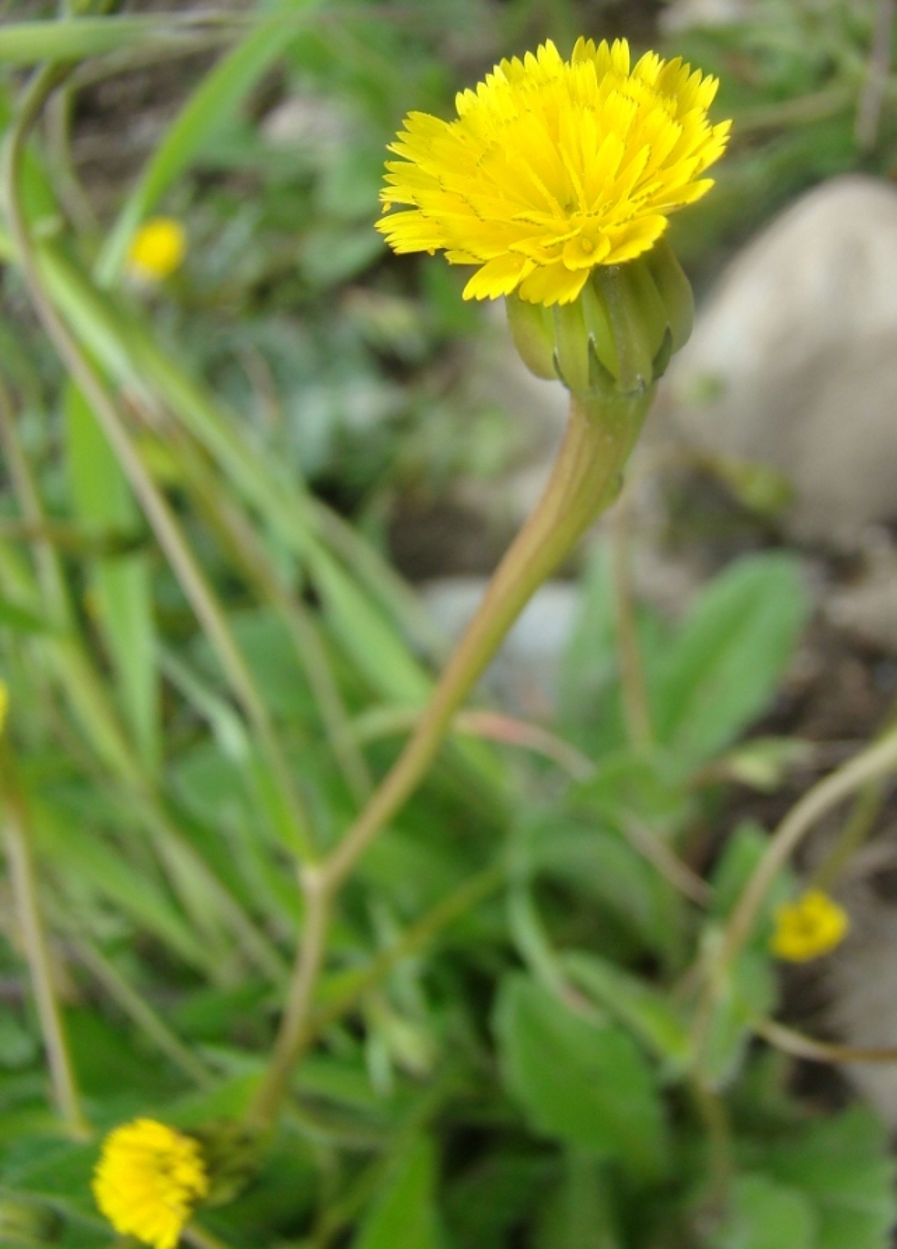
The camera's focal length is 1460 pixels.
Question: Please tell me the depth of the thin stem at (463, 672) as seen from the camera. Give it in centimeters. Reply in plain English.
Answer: The picture puts the thin stem at (463, 672) at a depth of 10.0 cm.

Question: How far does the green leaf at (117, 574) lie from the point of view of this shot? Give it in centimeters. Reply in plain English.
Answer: From the lens, the green leaf at (117, 574) is about 15.9 cm away.

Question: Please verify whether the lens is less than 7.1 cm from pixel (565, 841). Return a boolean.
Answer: false

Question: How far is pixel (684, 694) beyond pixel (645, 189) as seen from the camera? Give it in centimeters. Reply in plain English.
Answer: The offset in depth of pixel (684, 694) relative to pixel (645, 189) is 9.7 cm.

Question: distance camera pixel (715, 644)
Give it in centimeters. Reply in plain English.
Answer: The distance between the lens and pixel (715, 644) is 17.4 cm.

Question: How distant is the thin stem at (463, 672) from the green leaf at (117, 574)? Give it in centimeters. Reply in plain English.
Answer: Measured in 3D, the distance from the green leaf at (117, 574) to the thin stem at (463, 672) is 7.0 cm.

